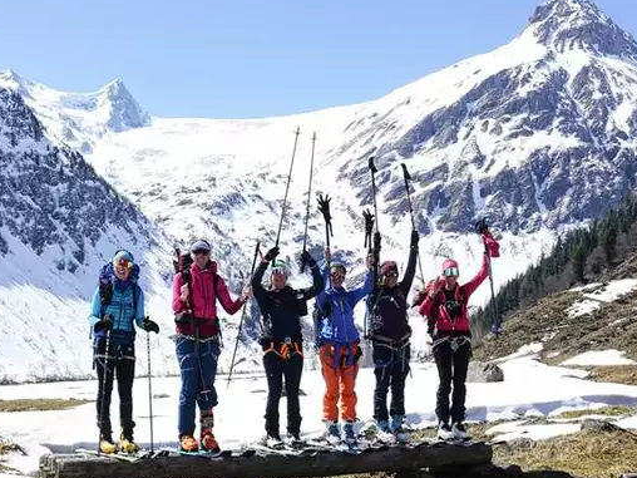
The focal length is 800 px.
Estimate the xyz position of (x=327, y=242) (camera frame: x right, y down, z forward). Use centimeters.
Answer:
(21, 9, 1851)

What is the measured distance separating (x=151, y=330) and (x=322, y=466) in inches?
156

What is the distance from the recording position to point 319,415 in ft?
125

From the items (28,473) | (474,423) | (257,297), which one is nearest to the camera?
(257,297)

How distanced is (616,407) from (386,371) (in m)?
17.7

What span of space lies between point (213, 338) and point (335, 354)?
2.73 metres

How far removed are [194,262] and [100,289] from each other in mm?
1842

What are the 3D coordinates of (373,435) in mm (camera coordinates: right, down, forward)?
(1174, 4279, 17504)

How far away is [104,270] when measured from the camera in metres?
15.6

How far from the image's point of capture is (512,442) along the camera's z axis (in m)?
21.5

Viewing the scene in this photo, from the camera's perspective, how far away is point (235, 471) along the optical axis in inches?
537

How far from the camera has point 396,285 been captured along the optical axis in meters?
17.1

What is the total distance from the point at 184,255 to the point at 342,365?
13.2 feet

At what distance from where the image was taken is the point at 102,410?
15.3 meters

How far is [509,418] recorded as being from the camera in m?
29.9

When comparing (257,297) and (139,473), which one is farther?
(257,297)

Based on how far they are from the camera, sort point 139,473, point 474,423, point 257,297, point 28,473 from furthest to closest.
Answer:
1. point 474,423
2. point 28,473
3. point 257,297
4. point 139,473

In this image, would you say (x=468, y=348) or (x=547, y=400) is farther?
(x=547, y=400)

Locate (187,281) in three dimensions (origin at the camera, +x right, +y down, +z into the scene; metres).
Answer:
(-2.47, 0.81, 14.96)

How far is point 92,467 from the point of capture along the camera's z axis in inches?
506

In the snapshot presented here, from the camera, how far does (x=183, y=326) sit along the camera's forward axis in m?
14.8

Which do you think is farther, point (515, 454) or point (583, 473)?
point (515, 454)

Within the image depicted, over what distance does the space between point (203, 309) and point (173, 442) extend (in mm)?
19624
